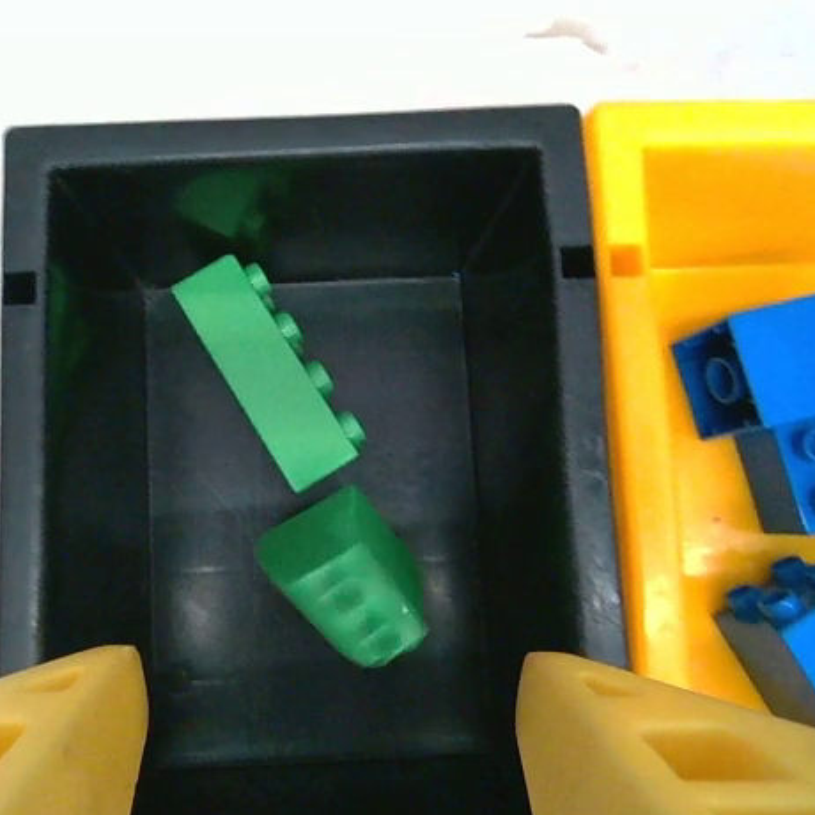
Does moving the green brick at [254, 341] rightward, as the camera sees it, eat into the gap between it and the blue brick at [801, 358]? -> yes
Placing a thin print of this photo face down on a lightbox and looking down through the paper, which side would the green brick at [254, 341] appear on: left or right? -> right
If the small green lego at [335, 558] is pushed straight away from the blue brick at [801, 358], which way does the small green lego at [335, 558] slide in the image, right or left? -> left
